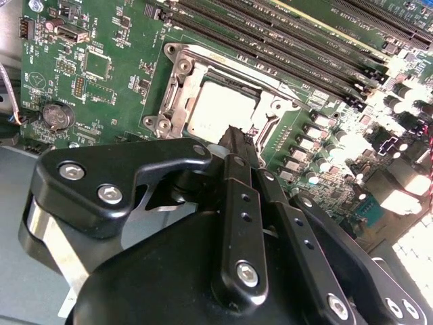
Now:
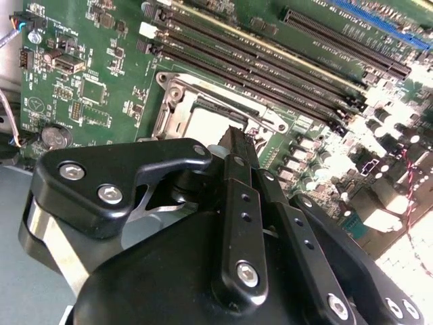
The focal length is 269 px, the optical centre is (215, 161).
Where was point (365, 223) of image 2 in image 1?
[381, 205]
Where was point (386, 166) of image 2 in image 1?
[405, 145]
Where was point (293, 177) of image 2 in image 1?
[306, 158]
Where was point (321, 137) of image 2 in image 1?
[337, 115]
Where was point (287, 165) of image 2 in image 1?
[301, 145]
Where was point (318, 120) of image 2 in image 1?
[334, 96]
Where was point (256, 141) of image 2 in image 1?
[268, 119]
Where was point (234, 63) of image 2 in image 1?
[247, 33]
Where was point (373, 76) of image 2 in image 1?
[393, 47]
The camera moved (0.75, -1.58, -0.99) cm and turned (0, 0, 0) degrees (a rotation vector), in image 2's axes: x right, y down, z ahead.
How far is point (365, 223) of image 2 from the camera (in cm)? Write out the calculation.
In image 1: (381, 205)
Lens distortion: small
With the camera's turn undone = (381, 205) rotated by (0, 0, 0) degrees = (381, 205)
Parallax in y = 205 − 223 = -18 px
Pixels from centre = 205 − 161 = 44 px
Depth = (focal length × move down − pixels from centre × move ahead) ÷ parallax = (269 × (-1.58) − 44 × (-0.99)) ÷ (-18) = (-425.02 − (-43.56)) ÷ (-18) = -381.46 ÷ (-18) = 21.2 cm
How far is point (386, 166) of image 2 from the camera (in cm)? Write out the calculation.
In image 1: (405, 145)
Lens distortion: small
With the camera's turn undone = (405, 145) rotated by (0, 0, 0) degrees = (405, 145)
Parallax in y = 145 − 166 = -21 px
Pixels from centre = 145 − 161 = -16 px
Depth = (focal length × move down − pixels from centre × move ahead) ÷ parallax = (269 × (-1.58) − (-16) × (-0.99)) ÷ (-21) = (-425.02 − 15.84) ÷ (-21) = -440.86 ÷ (-21) = 21.0 cm
